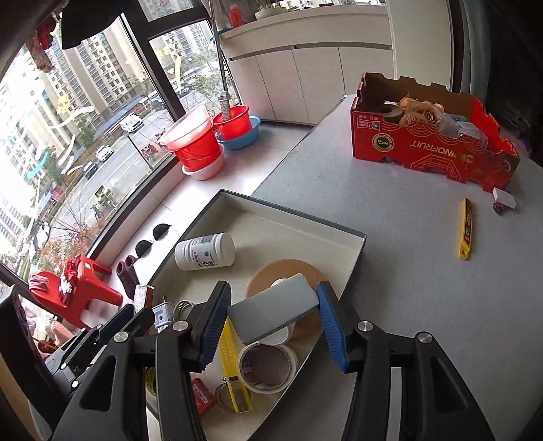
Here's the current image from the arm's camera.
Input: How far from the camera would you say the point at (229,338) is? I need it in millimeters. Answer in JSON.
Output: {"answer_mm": 186}
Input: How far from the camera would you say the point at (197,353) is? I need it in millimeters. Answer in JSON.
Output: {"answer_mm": 64}
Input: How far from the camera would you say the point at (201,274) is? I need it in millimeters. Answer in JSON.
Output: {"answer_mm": 250}
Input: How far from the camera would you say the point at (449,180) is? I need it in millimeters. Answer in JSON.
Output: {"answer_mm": 235}
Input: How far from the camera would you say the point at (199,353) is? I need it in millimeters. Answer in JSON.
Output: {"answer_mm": 64}
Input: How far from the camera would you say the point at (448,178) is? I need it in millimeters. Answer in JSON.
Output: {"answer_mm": 236}
